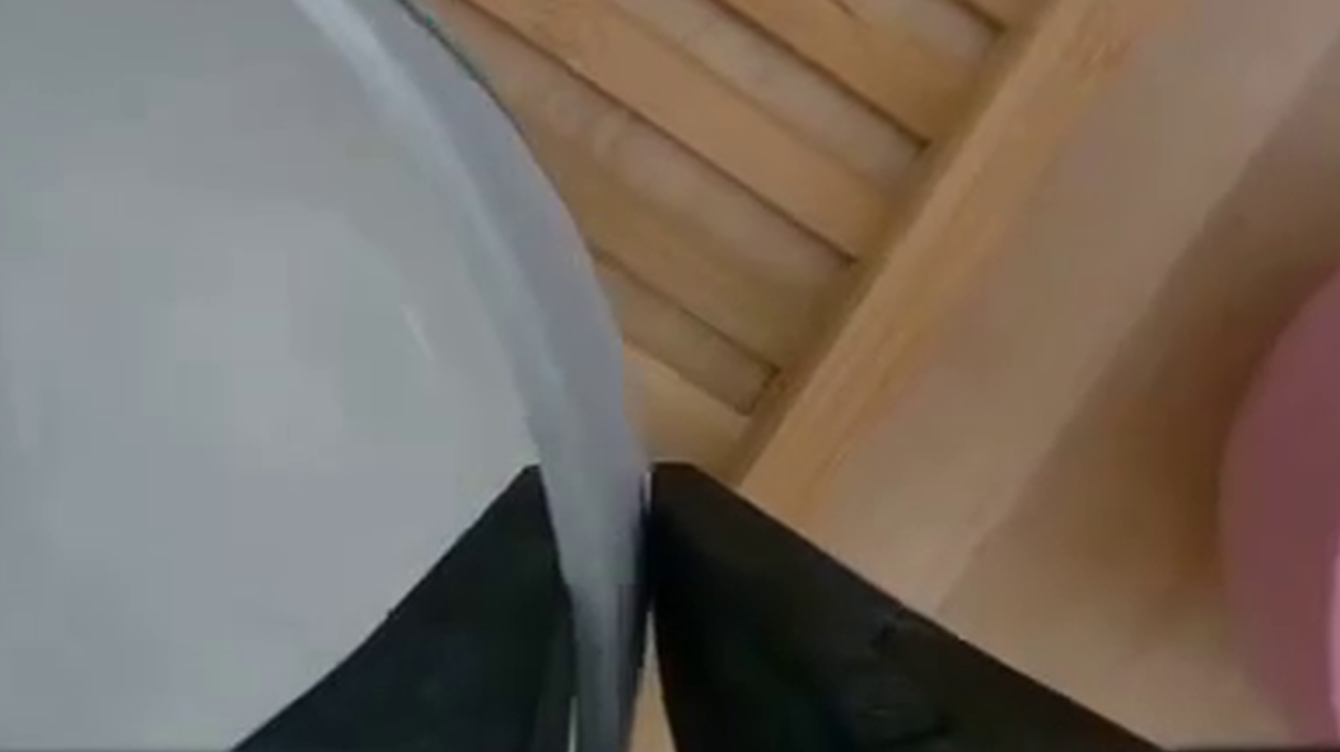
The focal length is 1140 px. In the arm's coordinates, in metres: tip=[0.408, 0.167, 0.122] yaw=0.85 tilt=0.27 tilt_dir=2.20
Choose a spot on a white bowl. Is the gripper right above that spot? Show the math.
White bowl: at (26, 323)
Going straight down, the gripper lands at: (623, 526)
Gap right in the picture ~ -0.077 m
Gap up in the picture ~ 0.015 m
Picture right, in the arm's axes = (cos(yaw), sin(yaw)) = (cos(0.85), sin(0.85)) = (0.660, 0.751)
Picture up, in the arm's axes = (-sin(yaw), cos(yaw)) = (-0.751, 0.660)
Move = gap right * picture right + gap up * picture up = -0.077 * (0.660, 0.751) + 0.015 * (-0.751, 0.660) = (-0.062, -0.048) m
Target = tip + move = (0.408, 0.167) + (-0.062, -0.048) = (0.346, 0.119) m
Distance to move = sqrt((-0.062)**2 + (-0.048)**2) = 0.078 m
Lined up (within 0.02 m)? 0.078 >= 0.02, so no
